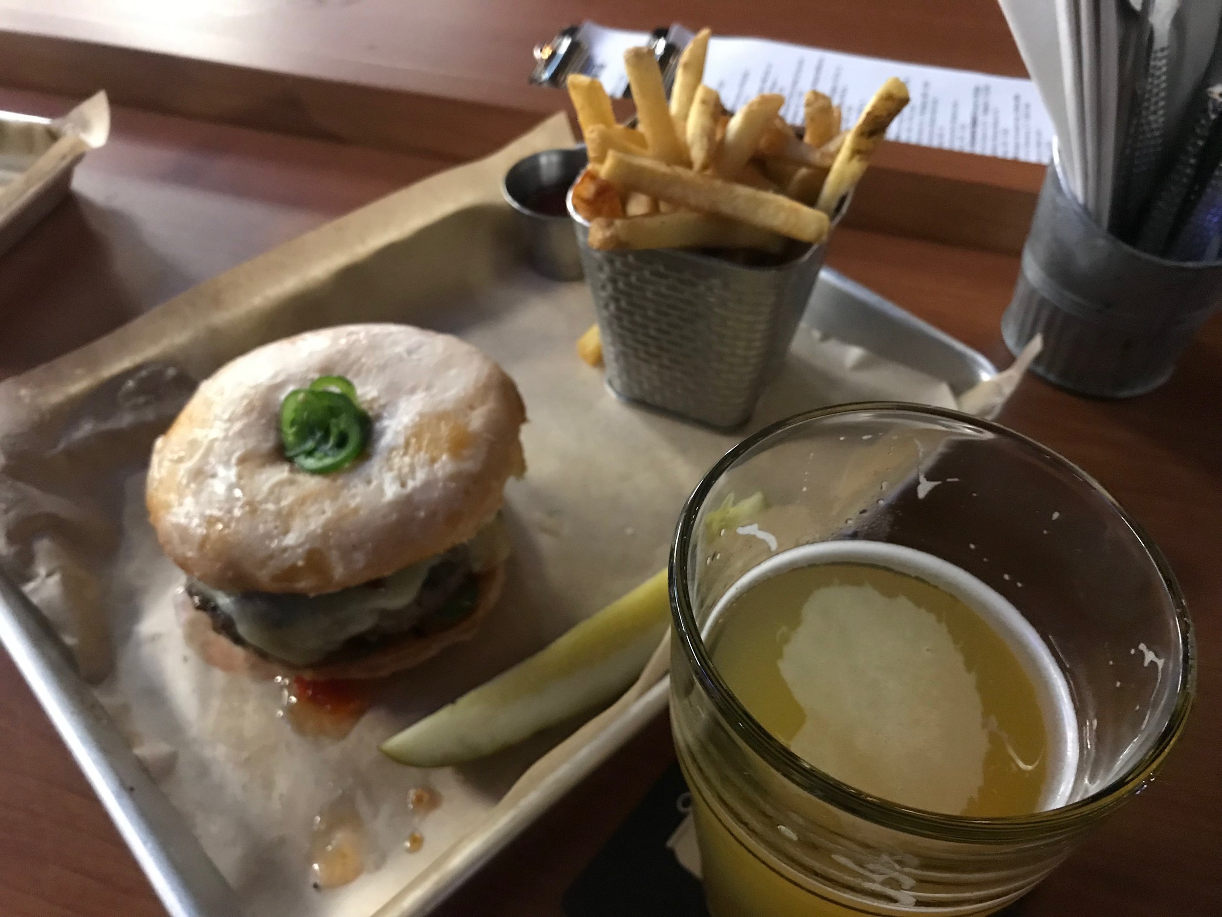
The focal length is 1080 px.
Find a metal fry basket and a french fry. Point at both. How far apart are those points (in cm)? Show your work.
Metal fry basket: pixel (695, 325), depth ~ 36.6 cm
French fry: pixel (716, 197), depth ~ 32.2 cm
Difference across the image ~ 3.3 cm
Depth difference = 36.6 - 32.2 = 4.4 cm
Straight-line distance = sqrt(difference across the image**2 + depth difference**2) = sqrt(3.3**2 + 4.4**2) = 5.5 cm
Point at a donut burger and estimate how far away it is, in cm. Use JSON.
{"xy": [343, 497], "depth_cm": 31.3}
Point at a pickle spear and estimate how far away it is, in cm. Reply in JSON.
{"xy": [543, 685], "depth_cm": 30.9}
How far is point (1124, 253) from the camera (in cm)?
33.6
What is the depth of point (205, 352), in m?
0.386
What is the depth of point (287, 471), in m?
0.318
